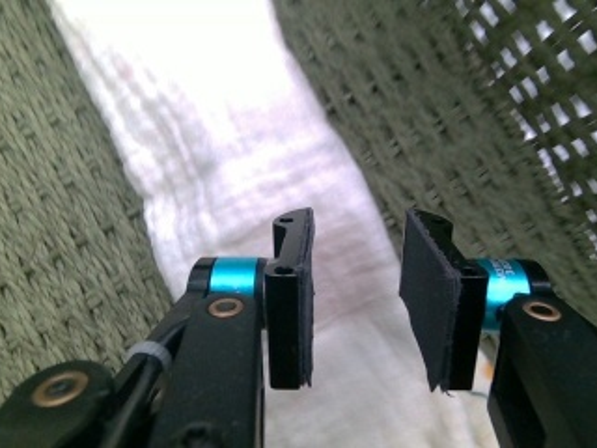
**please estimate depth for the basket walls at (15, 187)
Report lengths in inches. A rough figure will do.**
~6 in

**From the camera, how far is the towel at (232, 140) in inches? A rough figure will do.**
~6 in

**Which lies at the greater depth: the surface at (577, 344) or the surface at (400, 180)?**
the surface at (400, 180)

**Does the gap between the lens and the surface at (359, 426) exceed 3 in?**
yes

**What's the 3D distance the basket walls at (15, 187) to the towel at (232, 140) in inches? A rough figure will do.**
~3 in

